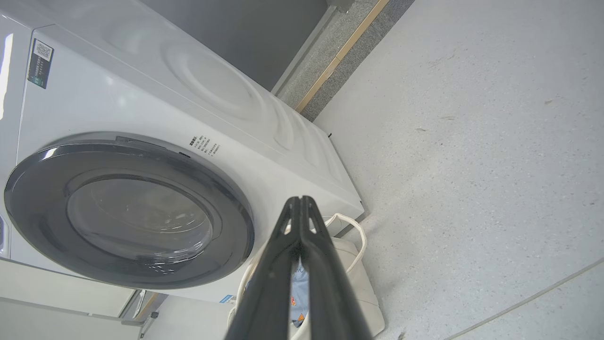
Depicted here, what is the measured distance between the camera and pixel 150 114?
0.40 meters

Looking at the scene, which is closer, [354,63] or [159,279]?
[159,279]

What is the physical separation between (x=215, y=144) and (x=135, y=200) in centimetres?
26.8

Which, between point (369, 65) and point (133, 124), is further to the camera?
point (369, 65)

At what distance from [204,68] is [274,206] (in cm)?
37.7

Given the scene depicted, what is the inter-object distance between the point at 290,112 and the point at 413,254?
1.970 ft

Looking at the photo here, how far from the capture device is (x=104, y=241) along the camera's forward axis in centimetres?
60.1

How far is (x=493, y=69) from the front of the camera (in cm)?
57.1

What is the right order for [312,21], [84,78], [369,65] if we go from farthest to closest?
1. [312,21]
2. [369,65]
3. [84,78]

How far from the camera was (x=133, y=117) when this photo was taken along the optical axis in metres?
0.40

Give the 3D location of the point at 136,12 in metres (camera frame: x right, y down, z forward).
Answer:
(-0.391, -0.415, 0.526)

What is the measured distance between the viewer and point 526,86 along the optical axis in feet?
1.61

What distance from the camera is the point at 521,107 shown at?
19.11 inches

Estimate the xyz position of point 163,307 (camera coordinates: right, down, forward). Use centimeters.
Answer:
(-114.1, 98.3, 187.9)

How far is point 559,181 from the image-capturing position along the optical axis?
388 mm

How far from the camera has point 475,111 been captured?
1.860 feet

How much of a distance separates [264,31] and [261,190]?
3.623 ft

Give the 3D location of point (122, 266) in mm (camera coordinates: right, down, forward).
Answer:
(-507, 221, 642)

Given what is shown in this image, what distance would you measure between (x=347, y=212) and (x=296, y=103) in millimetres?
727

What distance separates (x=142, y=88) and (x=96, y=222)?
396 millimetres

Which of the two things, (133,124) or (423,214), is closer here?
(133,124)

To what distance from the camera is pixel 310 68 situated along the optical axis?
1.21 m

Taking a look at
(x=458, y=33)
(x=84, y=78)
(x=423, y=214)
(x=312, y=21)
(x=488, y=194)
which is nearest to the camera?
(x=84, y=78)
